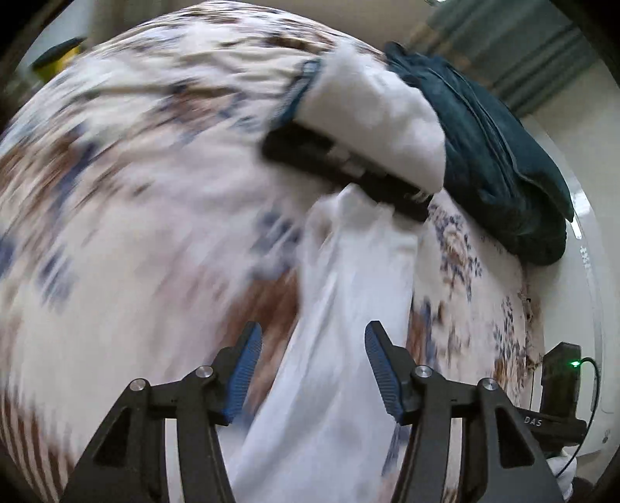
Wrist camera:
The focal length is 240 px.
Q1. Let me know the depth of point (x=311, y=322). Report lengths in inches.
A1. 10.7 in

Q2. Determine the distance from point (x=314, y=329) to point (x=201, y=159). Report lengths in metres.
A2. 0.271 m

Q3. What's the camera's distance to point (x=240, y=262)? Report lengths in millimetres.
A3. 258 mm

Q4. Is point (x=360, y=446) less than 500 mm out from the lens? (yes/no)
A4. yes

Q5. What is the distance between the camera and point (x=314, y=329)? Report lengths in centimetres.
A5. 27.0 cm

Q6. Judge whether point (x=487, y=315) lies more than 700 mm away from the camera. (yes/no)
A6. no

